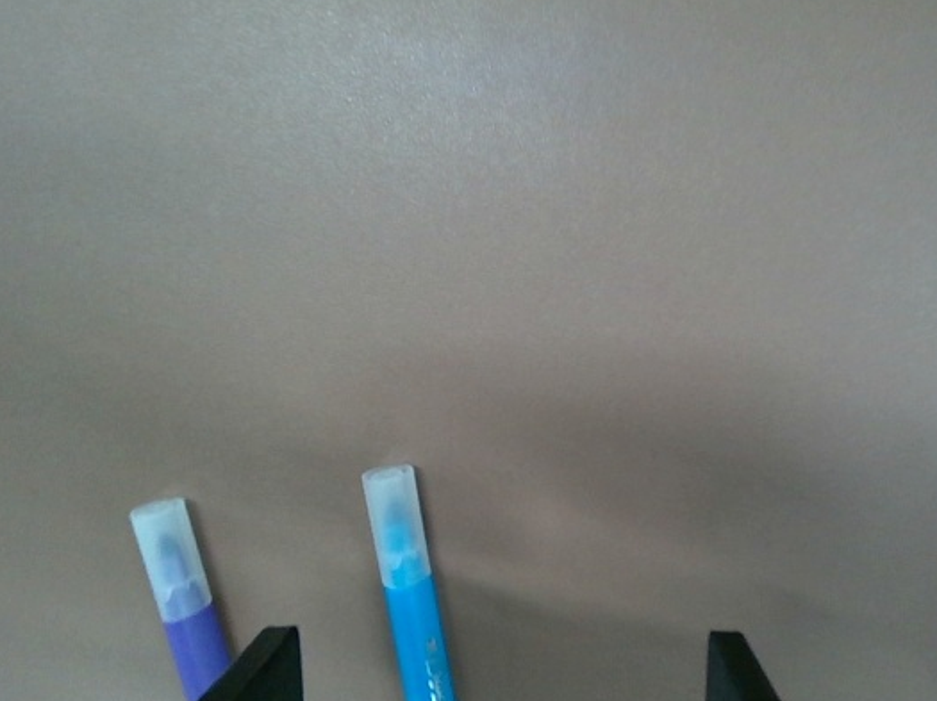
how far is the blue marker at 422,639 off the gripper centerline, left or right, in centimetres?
3.1cm left
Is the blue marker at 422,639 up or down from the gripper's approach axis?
down
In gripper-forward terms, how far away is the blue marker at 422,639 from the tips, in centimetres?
5.0cm
